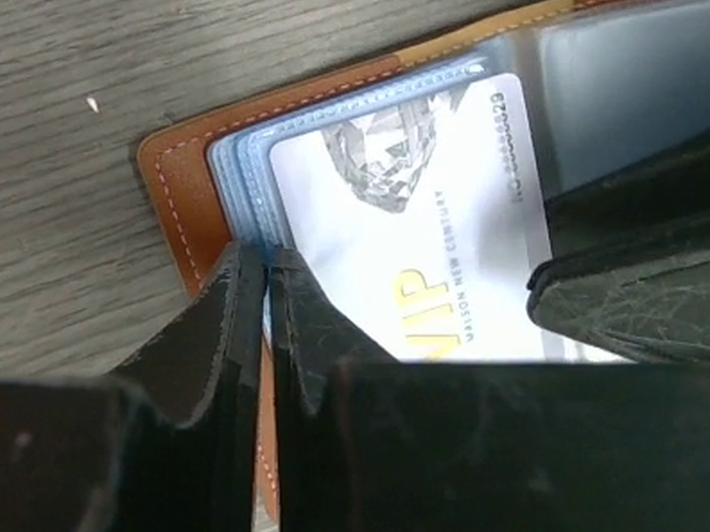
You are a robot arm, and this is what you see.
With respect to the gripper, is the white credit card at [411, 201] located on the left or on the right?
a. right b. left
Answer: a. right
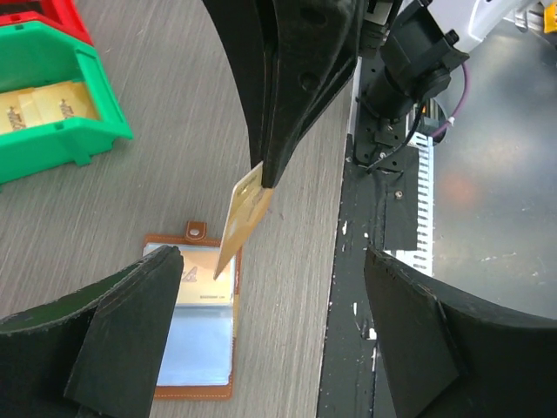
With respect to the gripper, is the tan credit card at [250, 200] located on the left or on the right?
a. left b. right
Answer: a. left
